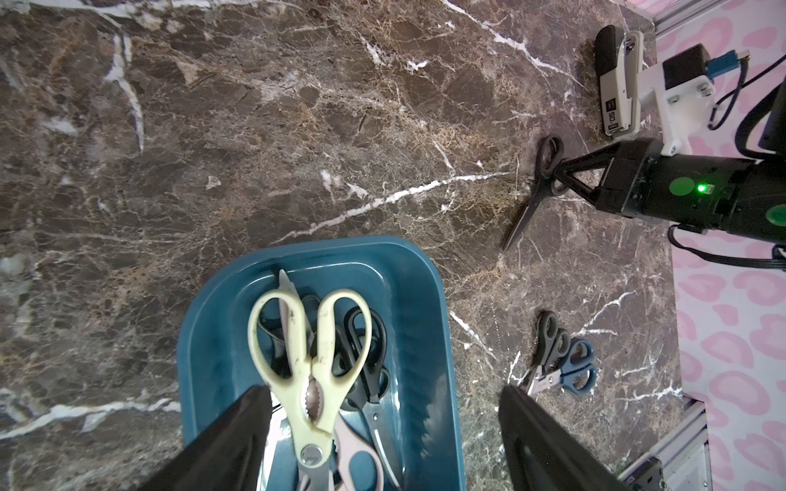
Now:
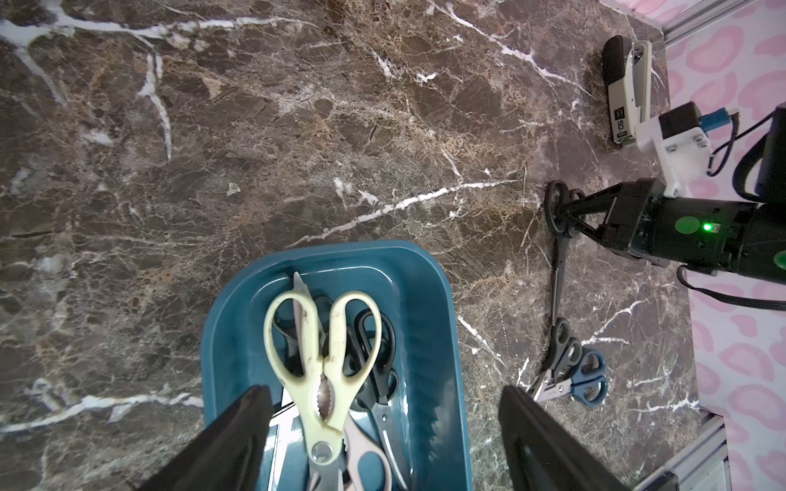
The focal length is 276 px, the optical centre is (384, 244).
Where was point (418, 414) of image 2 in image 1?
[410, 411]
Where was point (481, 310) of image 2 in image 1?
[473, 305]
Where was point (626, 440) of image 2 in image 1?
[613, 428]
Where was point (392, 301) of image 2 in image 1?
[382, 298]
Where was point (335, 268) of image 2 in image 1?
[323, 265]
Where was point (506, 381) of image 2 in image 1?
[498, 376]
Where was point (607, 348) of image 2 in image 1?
[596, 340]
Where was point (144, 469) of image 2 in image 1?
[122, 479]
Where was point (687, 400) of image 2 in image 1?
[671, 388]
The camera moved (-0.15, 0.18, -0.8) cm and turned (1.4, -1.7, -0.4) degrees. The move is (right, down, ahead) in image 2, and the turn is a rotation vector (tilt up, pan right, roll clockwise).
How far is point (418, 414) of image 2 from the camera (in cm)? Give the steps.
In image 1: (410, 411)
Lens distortion: small, but non-square pixels can throw off triangulation
Depth: about 25.2 cm
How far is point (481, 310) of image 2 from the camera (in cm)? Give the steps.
In image 1: (473, 305)
Lens distortion: small
Without the rotation = (473, 305) rotated by (-1.4, 1.7, 0.4) degrees = (482, 313)
Shift in y = 313 - 310 = 3 px, too small to triangulate
Depth: about 30.5 cm
